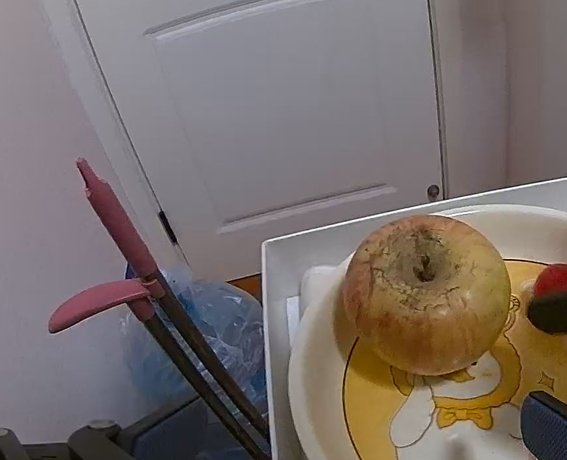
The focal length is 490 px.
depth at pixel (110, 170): 116.6 centimeters
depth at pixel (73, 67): 101.8 centimeters
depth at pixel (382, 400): 21.2 centimeters
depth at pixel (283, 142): 119.8 centimeters
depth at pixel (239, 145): 119.3 centimeters
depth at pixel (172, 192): 125.7 centimeters
